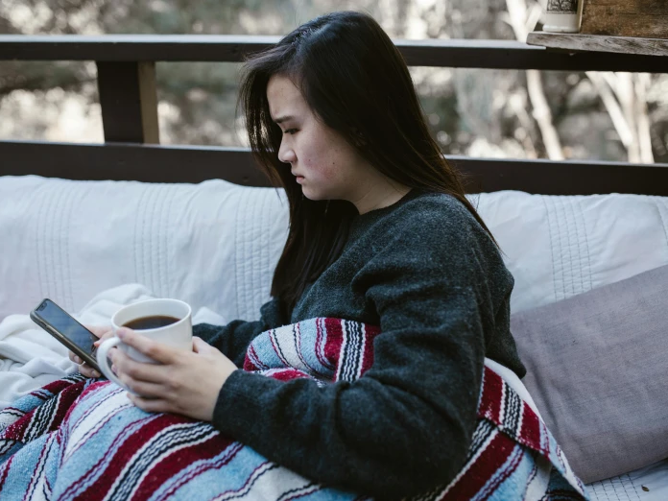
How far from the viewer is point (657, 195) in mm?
1730

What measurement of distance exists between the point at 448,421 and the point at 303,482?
8.0 inches

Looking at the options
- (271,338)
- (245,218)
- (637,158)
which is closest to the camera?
(271,338)

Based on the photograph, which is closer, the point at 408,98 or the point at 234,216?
the point at 408,98

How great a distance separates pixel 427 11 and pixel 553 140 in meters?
1.48

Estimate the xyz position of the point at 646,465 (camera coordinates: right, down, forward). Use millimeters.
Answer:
(563, 387, 1187)

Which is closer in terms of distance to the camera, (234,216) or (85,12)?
(234,216)

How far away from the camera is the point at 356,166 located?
1.08 m

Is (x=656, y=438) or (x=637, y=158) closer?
(x=656, y=438)

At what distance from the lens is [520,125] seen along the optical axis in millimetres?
5508

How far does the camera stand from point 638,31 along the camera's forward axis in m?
1.40

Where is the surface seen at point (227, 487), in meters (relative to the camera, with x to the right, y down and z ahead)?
(-0.13, 0.30, 0.83)

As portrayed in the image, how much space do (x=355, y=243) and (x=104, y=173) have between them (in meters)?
1.17

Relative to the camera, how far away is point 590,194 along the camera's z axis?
1.73 meters

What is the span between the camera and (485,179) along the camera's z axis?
1.76m

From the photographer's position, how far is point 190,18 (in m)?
5.69

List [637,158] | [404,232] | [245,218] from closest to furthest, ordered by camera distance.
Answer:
[404,232], [245,218], [637,158]

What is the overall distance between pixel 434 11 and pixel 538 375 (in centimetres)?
467

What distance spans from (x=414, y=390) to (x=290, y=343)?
299 mm

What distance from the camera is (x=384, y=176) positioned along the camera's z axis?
1.10 meters

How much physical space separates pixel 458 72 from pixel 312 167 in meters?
4.70

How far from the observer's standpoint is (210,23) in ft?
18.8

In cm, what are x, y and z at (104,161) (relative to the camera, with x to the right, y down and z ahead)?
(-68, -26, 193)
